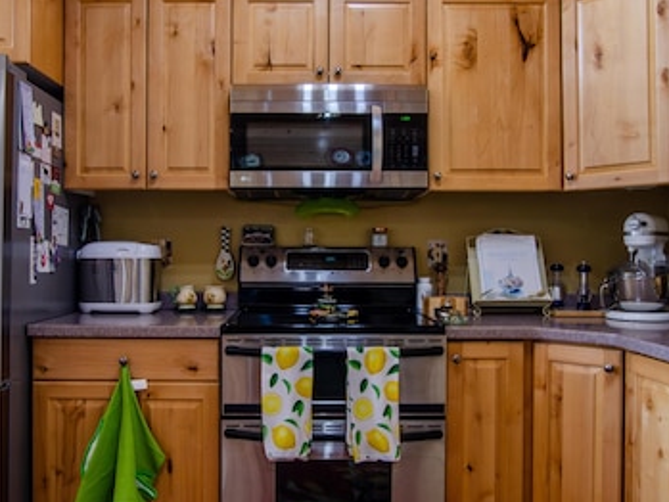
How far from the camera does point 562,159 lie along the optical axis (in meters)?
2.40

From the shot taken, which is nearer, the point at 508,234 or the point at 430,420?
the point at 430,420

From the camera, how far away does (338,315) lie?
2.34 meters

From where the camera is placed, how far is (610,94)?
7.47 ft

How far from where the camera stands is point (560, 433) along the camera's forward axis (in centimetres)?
204

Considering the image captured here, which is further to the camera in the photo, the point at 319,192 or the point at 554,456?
the point at 319,192

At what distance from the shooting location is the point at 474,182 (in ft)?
7.91

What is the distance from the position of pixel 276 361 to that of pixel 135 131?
1.11 meters

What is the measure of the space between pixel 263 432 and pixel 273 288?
730 mm

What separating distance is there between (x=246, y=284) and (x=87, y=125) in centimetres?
91

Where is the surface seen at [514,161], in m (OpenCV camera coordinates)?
(0.72, -0.36, 2.42)

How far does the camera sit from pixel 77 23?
7.73ft

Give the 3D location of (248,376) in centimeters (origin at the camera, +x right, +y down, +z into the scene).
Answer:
(-30, 43, 204)

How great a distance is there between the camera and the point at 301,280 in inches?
102

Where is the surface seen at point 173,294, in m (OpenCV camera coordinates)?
(-0.71, 0.19, 2.62)

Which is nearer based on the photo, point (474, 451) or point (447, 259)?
point (474, 451)

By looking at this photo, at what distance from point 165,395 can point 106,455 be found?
0.27 meters

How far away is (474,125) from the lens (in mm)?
2405

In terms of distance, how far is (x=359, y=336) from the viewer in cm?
203

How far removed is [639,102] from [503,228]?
0.75 m

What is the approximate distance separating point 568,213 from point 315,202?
114cm
